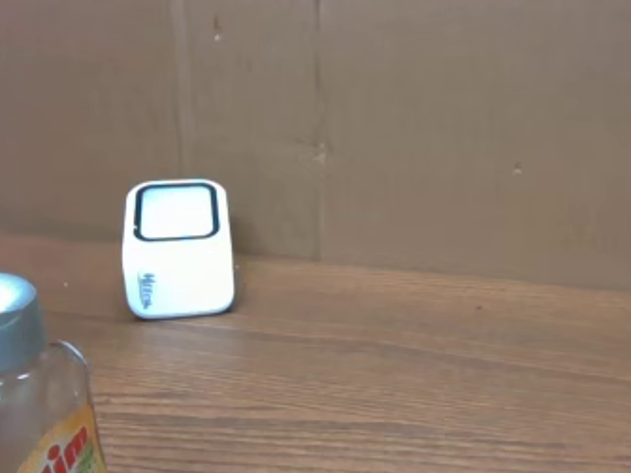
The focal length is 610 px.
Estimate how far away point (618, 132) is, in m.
0.553
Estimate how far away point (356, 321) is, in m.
0.536
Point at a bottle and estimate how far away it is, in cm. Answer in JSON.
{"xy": [17, 443], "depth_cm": 21.6}
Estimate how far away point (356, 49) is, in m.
0.562
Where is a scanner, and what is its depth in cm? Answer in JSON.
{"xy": [179, 249], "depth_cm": 51.1}
